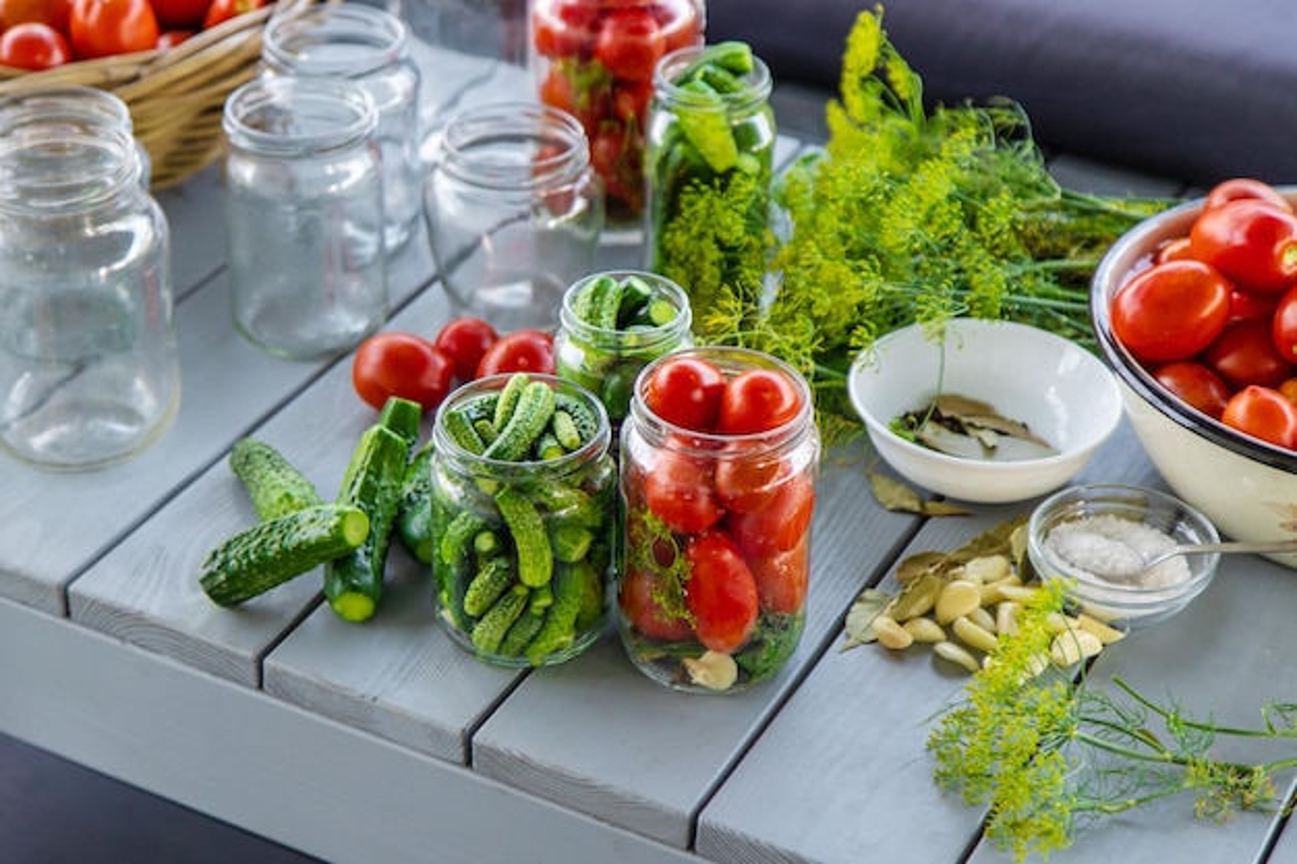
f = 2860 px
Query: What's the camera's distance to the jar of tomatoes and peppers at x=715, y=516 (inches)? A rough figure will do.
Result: approx. 56 in
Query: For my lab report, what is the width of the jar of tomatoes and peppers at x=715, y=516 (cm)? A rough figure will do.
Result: approx. 9 cm
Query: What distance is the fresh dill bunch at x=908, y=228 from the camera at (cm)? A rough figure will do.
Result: approx. 161 cm
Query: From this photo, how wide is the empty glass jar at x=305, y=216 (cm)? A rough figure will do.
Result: approx. 9 cm
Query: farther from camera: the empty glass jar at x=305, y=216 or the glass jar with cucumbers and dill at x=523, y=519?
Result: the empty glass jar
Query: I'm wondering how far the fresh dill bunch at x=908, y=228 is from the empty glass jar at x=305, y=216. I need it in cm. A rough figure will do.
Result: approx. 37 cm
